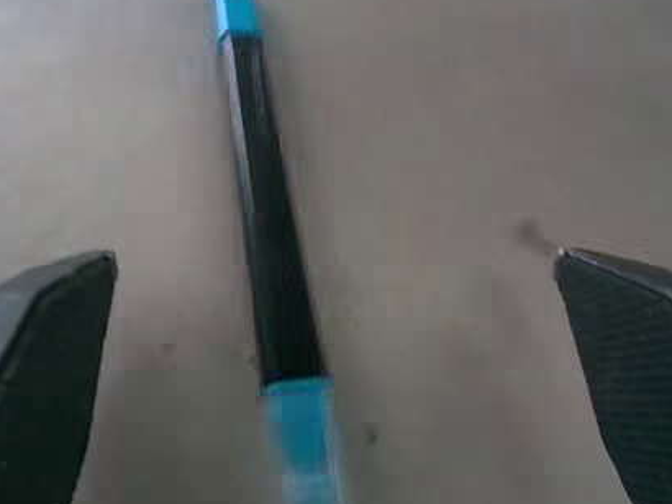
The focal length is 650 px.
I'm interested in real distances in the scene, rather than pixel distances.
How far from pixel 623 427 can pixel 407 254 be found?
0.158 feet

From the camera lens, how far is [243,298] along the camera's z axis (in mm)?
109

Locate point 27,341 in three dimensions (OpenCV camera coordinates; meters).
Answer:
(-0.033, 0.009, 0.066)

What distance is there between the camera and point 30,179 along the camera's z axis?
0.375 feet

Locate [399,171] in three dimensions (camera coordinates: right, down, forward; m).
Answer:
(0.013, -0.017, 0.134)

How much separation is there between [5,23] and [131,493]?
0.365 ft

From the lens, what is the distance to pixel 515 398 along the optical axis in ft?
0.345

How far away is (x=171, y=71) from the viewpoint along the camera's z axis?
13.9 centimetres

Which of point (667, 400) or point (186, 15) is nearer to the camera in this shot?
point (667, 400)

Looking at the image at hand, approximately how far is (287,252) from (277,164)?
21 mm

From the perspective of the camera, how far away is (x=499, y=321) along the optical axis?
0.377ft

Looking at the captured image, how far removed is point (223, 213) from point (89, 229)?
2.4 cm

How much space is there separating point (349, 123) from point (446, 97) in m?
0.026

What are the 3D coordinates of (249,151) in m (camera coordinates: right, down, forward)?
(-0.017, -0.020, 0.124)

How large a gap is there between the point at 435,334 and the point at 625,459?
0.035m

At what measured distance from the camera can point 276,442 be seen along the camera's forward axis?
0.095 m

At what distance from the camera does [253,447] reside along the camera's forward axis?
0.094m

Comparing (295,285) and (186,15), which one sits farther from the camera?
(186,15)

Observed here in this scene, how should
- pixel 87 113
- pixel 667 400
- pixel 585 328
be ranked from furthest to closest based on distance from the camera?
pixel 87 113
pixel 585 328
pixel 667 400

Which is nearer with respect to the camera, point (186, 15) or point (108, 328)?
point (108, 328)

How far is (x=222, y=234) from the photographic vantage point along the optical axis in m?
0.116

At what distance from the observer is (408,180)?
0.133 m

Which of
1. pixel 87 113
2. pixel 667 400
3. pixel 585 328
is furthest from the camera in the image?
pixel 87 113
